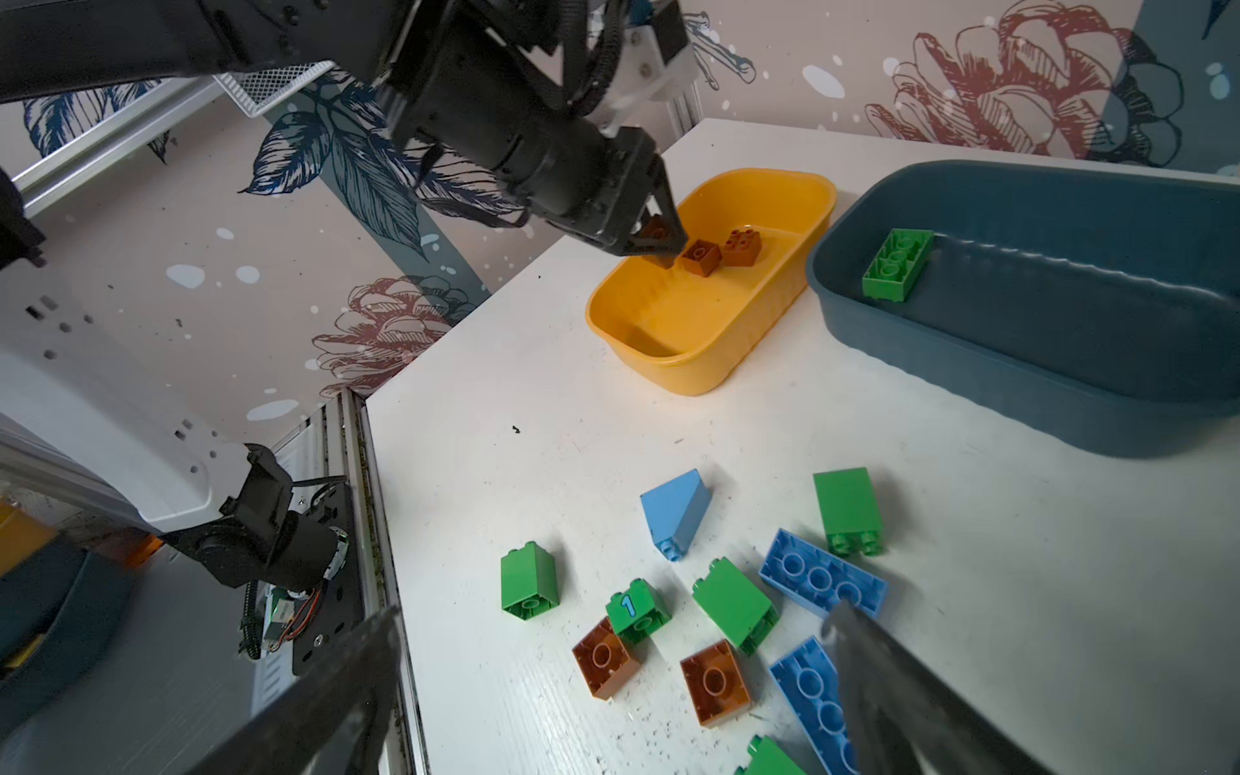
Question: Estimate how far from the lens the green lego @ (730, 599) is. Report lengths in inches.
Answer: That's 10.4 in.

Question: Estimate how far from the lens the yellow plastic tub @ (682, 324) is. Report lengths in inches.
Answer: That's 18.2 in.

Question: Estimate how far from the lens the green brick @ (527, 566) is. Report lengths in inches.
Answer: That's 13.3 in.

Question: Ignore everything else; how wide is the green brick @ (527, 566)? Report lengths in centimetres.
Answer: Close to 4.2 cm.

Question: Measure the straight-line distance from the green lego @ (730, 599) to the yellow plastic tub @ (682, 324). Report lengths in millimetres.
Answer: Around 268 mm.

